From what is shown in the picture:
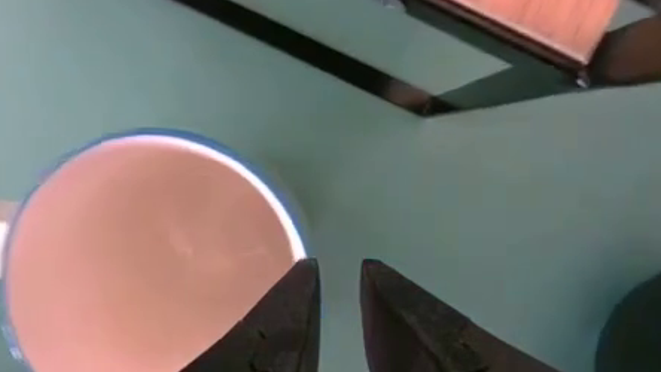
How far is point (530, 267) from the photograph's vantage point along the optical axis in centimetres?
22.8

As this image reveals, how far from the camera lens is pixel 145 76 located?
0.721ft

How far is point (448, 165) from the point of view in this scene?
223mm

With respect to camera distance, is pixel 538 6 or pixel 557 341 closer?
pixel 538 6

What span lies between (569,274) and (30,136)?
0.861 feet

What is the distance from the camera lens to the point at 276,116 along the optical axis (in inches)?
8.72

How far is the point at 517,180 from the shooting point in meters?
0.224

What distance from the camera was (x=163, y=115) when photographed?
8.71 inches

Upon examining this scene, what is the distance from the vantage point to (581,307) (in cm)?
23.0

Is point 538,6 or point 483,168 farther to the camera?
point 483,168

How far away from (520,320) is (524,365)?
0.605ft

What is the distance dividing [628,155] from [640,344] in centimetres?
8.3

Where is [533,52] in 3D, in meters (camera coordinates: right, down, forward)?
(0.034, -0.022, 0.083)

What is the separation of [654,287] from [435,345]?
207 millimetres

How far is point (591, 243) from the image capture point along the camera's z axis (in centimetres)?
22.7

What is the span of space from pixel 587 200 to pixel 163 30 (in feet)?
0.684

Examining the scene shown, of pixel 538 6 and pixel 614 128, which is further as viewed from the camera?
pixel 614 128

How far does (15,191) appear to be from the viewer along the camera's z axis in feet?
0.735

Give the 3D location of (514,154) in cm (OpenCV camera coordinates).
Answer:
(8.2, -1.4, 22.3)

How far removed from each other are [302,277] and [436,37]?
0.523 feet

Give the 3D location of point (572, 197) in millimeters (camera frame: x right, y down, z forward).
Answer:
(109, 5, 225)
